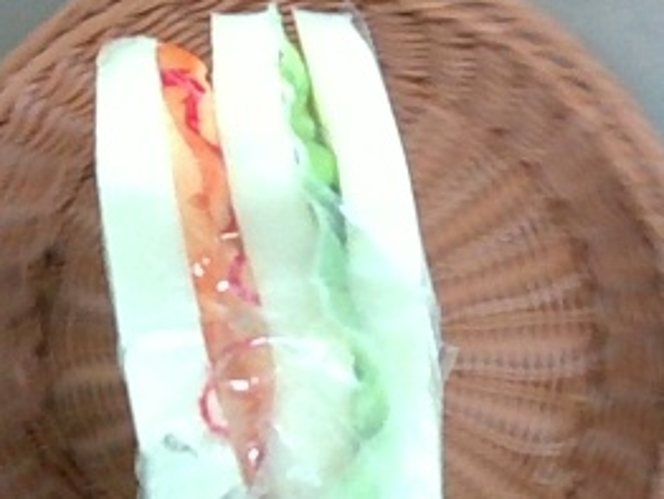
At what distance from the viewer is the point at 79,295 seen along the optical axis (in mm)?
397

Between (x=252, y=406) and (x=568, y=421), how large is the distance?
275 mm

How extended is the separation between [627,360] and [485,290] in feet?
0.190

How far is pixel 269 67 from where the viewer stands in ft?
0.479

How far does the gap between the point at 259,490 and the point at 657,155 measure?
0.232 meters

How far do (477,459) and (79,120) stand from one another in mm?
199

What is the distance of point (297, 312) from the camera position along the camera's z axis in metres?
0.129

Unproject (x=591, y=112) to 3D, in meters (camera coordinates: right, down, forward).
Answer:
(0.084, -0.044, 0.312)

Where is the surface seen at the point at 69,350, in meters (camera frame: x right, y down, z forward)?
(-0.104, 0.041, 0.401)

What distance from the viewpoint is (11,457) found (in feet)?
1.280

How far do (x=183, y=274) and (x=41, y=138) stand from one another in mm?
253

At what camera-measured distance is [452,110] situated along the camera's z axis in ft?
1.189

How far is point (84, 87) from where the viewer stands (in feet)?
1.169

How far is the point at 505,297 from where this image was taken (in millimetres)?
368

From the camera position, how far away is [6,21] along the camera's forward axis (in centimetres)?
40.0

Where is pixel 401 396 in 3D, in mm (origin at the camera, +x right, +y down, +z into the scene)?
(9, 19, 125)

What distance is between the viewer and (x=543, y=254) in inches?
14.36
